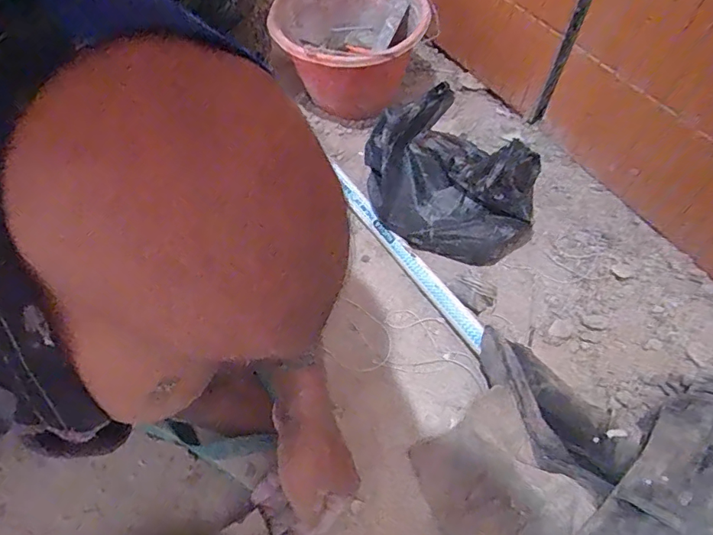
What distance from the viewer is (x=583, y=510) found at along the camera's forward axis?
15.87 inches

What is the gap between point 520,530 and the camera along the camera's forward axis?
0.423m

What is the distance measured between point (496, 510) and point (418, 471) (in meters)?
0.082

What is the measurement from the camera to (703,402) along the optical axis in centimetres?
44.1

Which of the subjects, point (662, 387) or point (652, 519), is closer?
point (652, 519)

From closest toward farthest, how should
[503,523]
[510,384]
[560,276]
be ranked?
[503,523]
[510,384]
[560,276]

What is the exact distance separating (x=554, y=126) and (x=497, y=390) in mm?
445

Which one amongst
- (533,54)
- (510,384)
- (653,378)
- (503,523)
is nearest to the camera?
(503,523)

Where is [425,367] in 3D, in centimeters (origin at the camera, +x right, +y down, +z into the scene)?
(7.9, 11.4, 55.0)

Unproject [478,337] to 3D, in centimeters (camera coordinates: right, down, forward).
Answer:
(13.7, 7.9, 54.1)

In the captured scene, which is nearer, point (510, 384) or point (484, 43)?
point (510, 384)

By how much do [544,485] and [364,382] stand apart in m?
0.206

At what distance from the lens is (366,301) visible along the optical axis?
60.0cm

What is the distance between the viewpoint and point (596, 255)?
639 millimetres

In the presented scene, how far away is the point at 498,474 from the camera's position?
1.469ft

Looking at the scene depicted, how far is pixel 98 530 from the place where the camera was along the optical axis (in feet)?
1.519

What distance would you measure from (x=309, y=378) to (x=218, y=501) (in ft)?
0.661

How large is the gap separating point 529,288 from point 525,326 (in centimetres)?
5.8

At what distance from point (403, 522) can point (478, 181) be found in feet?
1.267

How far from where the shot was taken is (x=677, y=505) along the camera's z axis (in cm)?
37.6

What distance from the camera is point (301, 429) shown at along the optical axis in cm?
38.4

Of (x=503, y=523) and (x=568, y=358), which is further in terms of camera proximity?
(x=568, y=358)

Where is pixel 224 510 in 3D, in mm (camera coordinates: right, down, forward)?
(-130, 240, 473)
